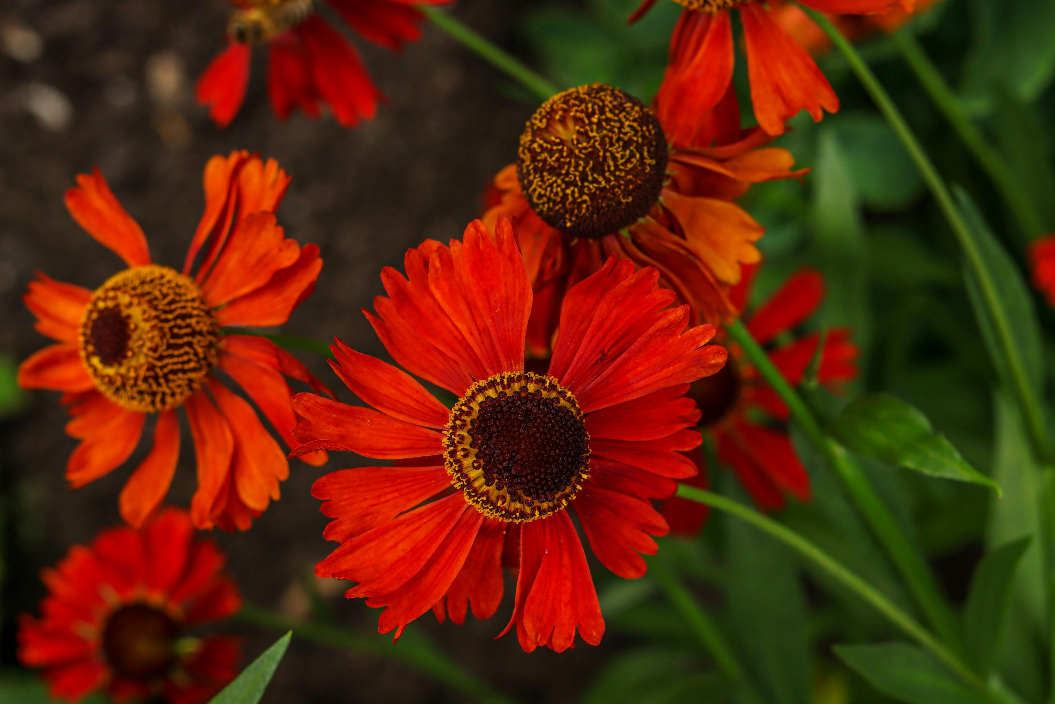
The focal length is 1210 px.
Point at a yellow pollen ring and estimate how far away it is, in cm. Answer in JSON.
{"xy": [517, 447], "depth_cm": 15.9}
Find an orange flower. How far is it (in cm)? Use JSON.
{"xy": [505, 440], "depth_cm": 16.0}
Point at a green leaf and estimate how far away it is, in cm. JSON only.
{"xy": [1006, 299], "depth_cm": 21.3}
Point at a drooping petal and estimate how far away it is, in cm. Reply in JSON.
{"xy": [362, 430], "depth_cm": 15.8}
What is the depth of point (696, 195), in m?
0.170
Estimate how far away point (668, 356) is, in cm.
15.1
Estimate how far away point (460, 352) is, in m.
0.163
